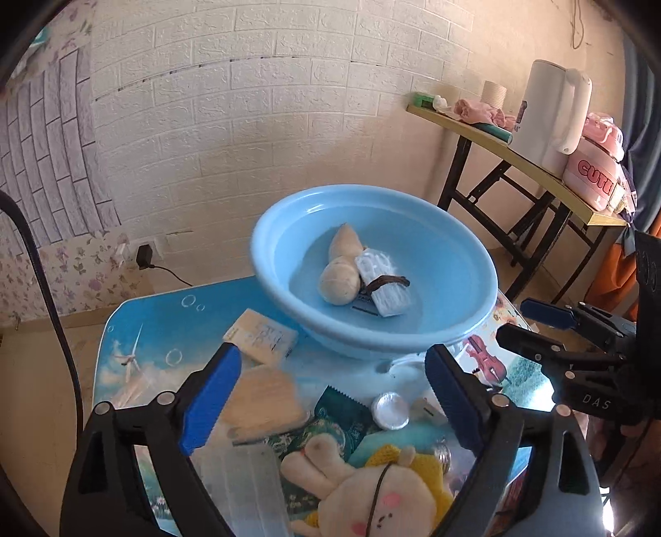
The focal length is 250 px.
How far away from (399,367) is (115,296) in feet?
3.375

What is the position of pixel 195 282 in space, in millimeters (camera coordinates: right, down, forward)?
(-488, 23, 815)

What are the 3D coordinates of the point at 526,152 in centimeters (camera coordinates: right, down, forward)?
(34.5, -22.0, 31.3)

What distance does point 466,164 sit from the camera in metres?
0.795

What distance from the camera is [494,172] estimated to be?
1.985ft

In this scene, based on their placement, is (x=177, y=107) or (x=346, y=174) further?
(x=346, y=174)

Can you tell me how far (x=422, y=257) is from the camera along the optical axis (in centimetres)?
32.9

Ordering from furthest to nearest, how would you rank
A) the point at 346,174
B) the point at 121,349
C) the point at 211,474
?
1. the point at 346,174
2. the point at 121,349
3. the point at 211,474

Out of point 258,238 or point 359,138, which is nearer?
point 258,238

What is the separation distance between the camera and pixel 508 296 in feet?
1.861

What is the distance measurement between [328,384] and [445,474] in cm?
14.5

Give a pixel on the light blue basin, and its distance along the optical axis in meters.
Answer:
[433,275], 0.313 meters

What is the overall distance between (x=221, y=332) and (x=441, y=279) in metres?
0.271

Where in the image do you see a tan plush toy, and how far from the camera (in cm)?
(341, 273), 27.5 cm

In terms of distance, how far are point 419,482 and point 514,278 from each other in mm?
1509

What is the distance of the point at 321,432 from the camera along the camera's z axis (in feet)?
0.594

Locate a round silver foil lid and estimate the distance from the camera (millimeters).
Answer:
(391, 411), 200 millimeters

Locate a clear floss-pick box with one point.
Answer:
(384, 285)

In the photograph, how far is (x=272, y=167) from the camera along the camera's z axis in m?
0.634

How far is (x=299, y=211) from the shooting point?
30.5 centimetres

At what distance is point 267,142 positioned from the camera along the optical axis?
0.579m

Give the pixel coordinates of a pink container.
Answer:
[595,174]

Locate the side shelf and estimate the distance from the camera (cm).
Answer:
[514, 158], 34.0 cm
